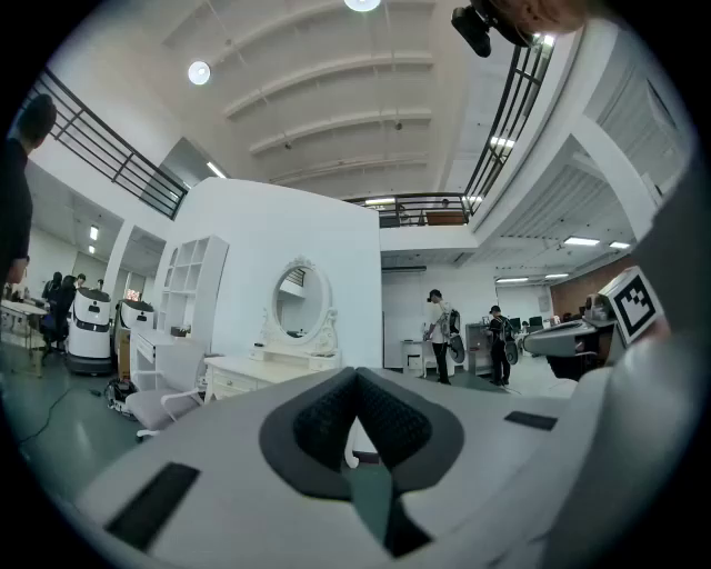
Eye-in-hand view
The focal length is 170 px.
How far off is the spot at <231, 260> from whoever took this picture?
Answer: Around 1.58 meters
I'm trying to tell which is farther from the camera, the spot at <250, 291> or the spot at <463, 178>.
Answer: The spot at <463, 178>
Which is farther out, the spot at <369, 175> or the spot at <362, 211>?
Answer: The spot at <369, 175>
